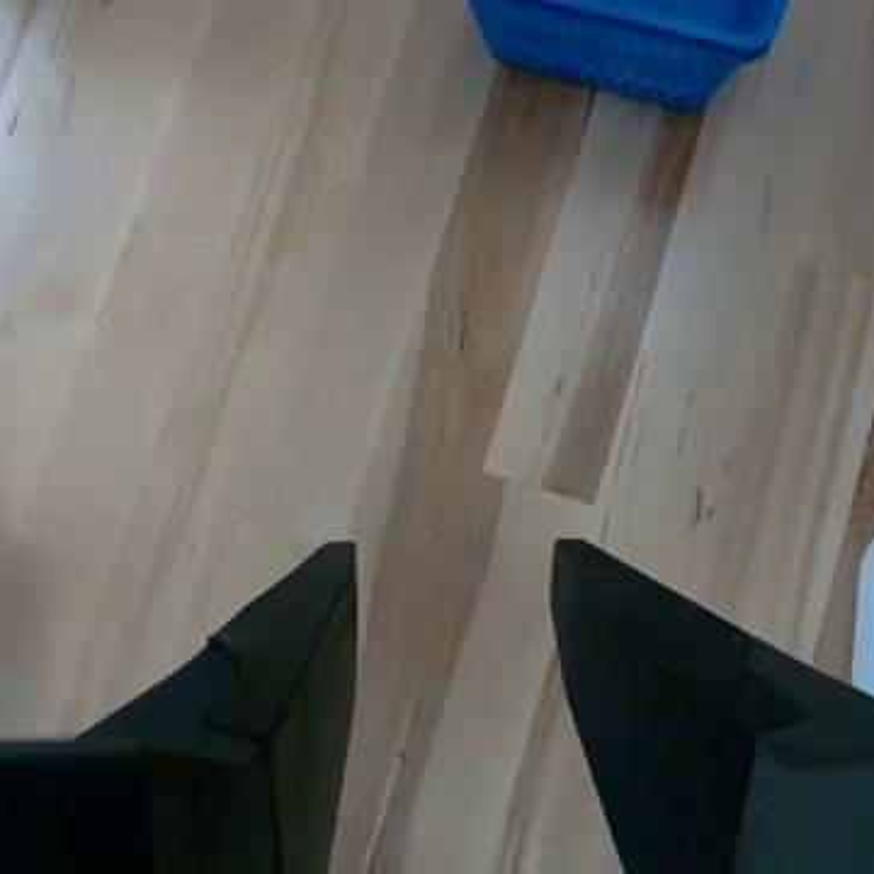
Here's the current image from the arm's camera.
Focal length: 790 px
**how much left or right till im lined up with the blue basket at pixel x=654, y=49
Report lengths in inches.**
3.2 in right

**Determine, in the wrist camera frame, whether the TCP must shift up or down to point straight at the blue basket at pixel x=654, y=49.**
Up

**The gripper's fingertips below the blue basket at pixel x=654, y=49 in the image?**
Yes

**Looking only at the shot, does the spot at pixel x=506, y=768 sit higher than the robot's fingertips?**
No

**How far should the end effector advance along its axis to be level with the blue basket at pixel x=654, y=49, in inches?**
About 8.4 in

